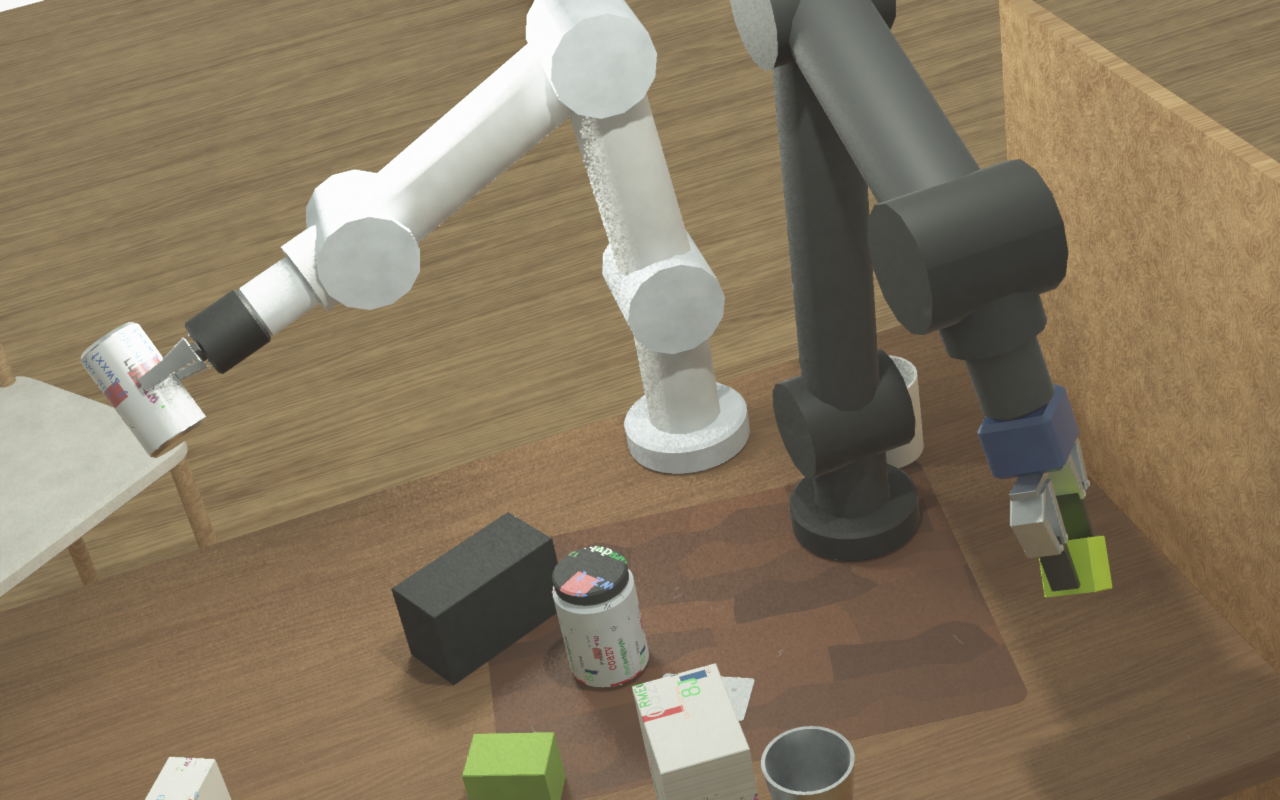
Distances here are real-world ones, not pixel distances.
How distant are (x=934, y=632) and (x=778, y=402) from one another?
0.866 feet

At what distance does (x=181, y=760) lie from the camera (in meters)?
1.455

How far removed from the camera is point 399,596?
172.6 cm

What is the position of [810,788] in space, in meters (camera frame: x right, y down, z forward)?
(0.139, 0.317, 1.504)

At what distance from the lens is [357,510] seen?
6.532 ft

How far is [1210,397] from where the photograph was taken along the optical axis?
1.779m

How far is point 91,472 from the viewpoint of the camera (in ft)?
8.436

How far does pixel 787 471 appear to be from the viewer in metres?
1.927

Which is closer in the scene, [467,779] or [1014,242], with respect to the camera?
[1014,242]

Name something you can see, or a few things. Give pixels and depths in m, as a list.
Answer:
- jar (599,617): 1.644 m
- box (478,597): 1.716 m

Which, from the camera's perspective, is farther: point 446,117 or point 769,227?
point 769,227

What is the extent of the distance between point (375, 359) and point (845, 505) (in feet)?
6.416

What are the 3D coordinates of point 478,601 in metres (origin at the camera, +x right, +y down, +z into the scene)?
(-0.151, 0.188, 1.718)

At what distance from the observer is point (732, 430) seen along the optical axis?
1946 millimetres

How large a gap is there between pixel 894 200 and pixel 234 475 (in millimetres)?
2282

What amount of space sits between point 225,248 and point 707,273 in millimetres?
2466

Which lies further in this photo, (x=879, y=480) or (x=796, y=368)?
(x=796, y=368)

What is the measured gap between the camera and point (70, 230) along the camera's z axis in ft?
14.060
